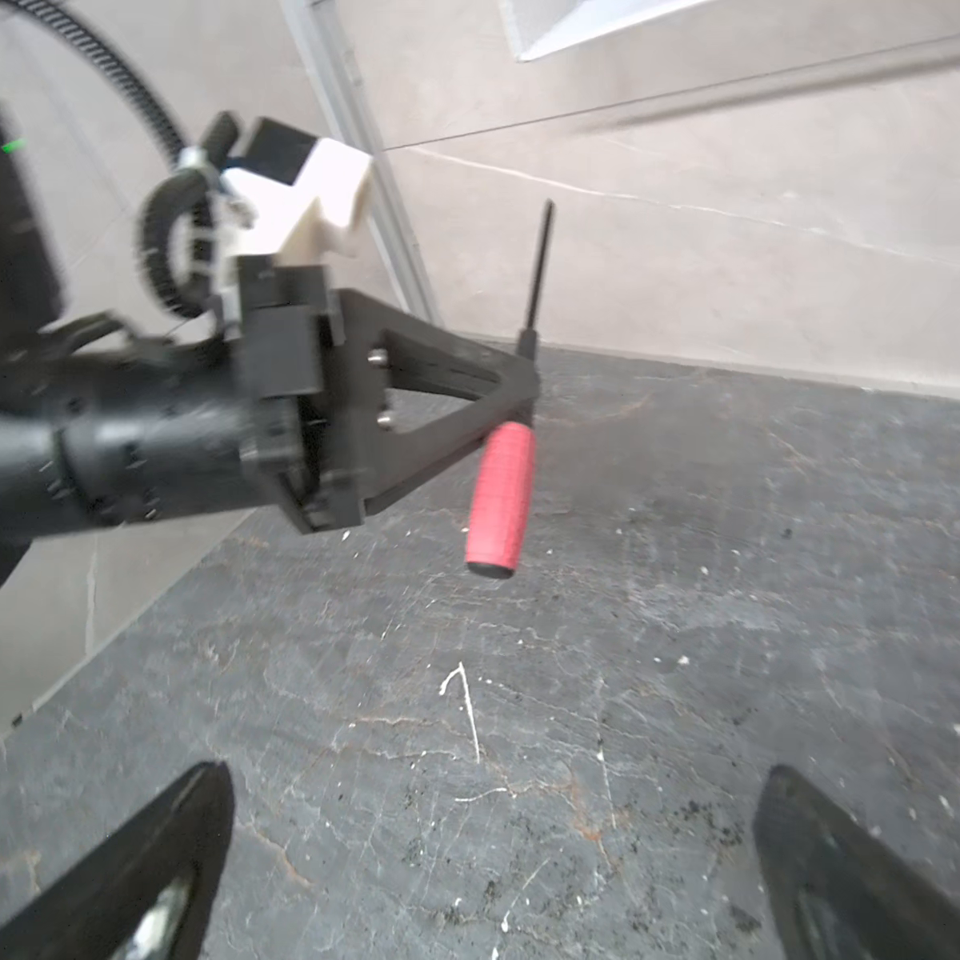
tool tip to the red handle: 10.8 cm
